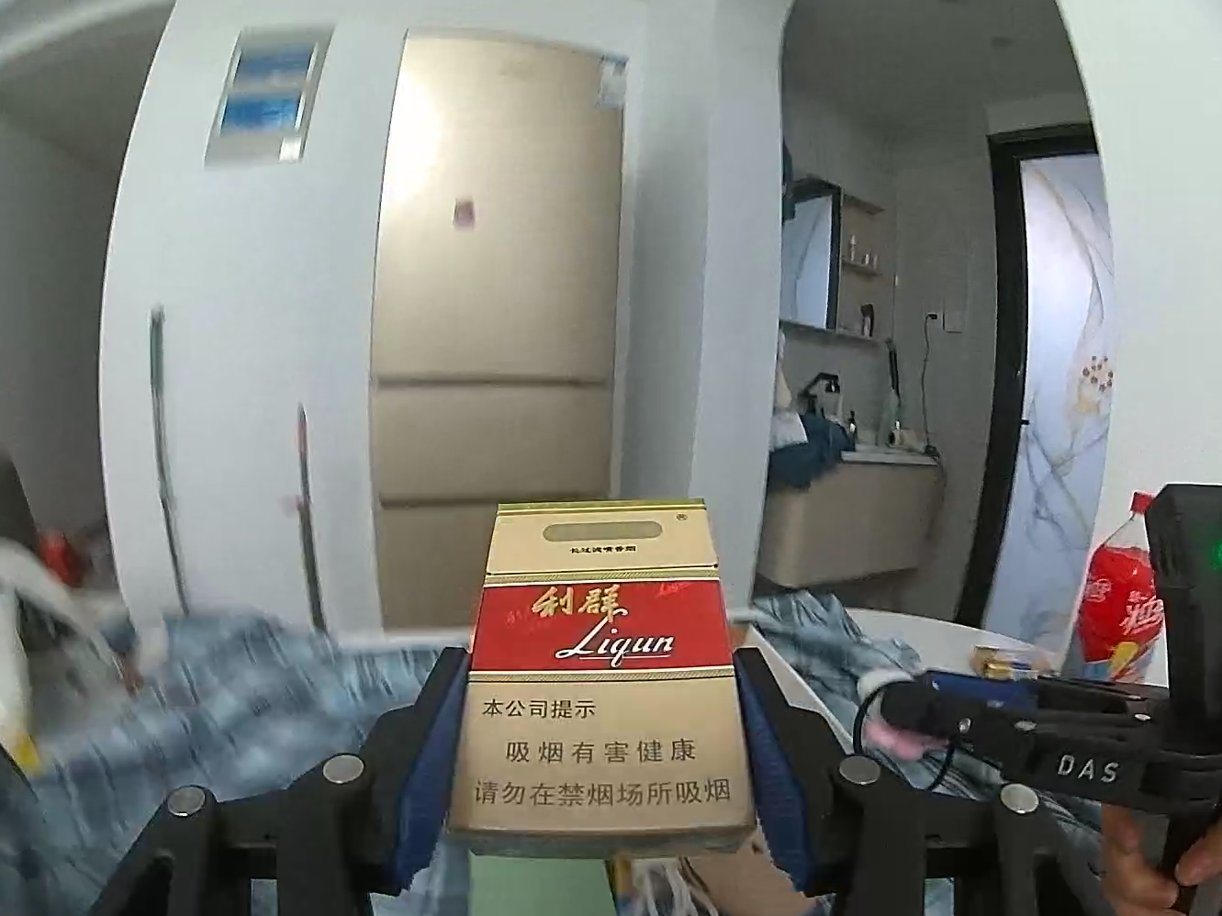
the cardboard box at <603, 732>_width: 5 cm.
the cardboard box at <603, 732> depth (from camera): 10 cm.
